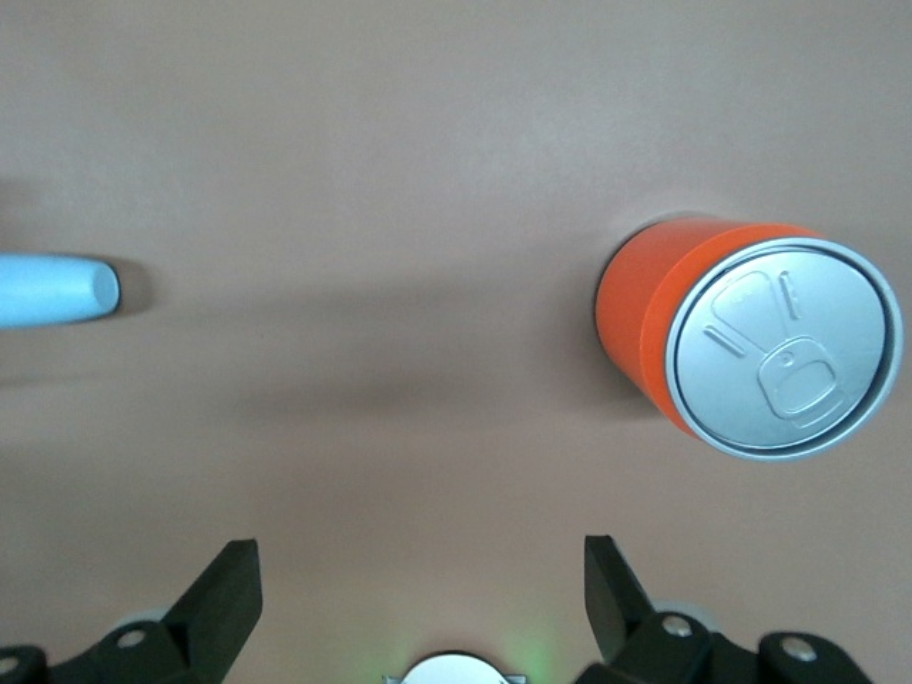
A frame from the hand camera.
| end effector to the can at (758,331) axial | 22.8 cm |
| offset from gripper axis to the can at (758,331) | Right 22.5 cm and up 4.3 cm |
